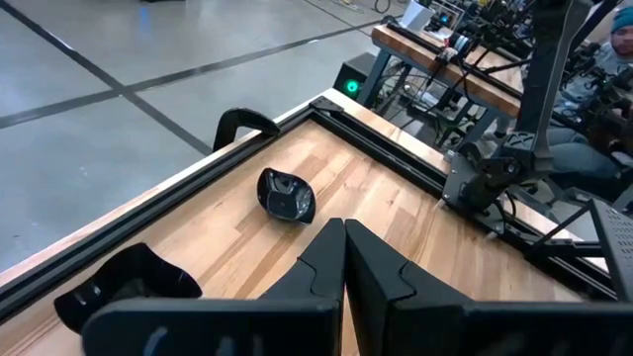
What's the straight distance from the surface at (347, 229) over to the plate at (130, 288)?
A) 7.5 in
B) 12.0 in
B
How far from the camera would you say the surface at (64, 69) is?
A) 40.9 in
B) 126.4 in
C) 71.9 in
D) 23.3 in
C
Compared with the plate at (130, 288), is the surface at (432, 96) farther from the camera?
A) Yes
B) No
A
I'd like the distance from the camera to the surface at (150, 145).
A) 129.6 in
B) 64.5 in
B
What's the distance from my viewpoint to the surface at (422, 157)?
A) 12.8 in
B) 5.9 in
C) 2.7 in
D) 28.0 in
D
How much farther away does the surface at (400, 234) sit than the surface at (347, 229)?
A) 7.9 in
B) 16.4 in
B
